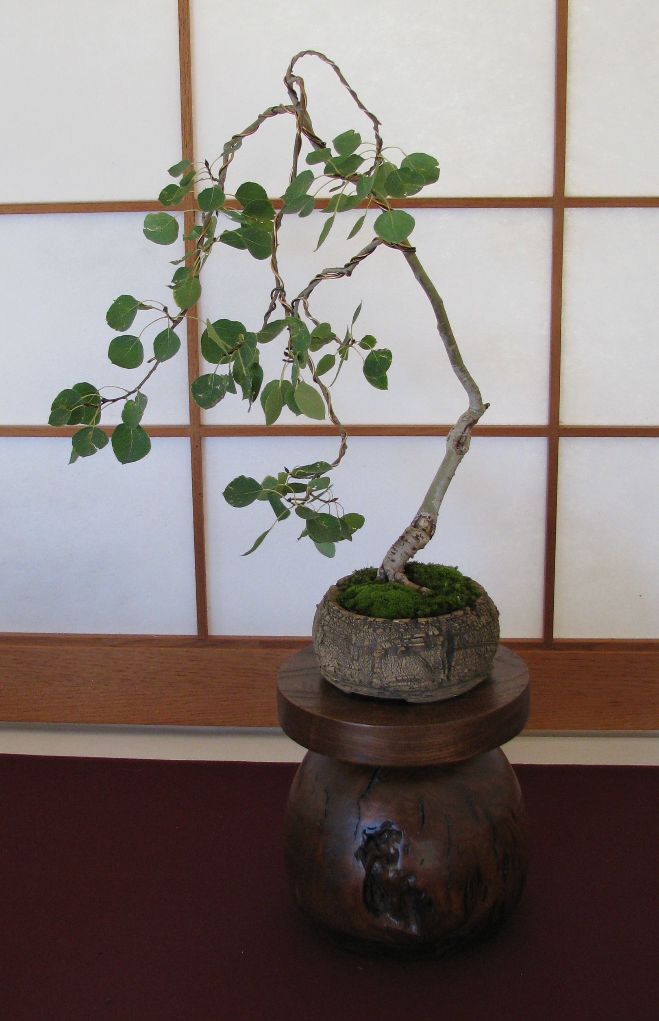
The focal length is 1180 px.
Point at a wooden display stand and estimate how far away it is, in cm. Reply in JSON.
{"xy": [405, 809], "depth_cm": 93.1}
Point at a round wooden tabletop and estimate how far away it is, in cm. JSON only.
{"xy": [401, 719], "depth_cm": 92.6}
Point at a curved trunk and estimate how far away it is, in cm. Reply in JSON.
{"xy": [455, 441], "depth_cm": 103.0}
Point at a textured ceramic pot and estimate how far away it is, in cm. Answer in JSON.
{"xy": [405, 650], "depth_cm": 93.7}
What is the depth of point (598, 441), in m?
1.361
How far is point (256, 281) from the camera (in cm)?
135.1
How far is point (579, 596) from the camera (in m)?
1.393
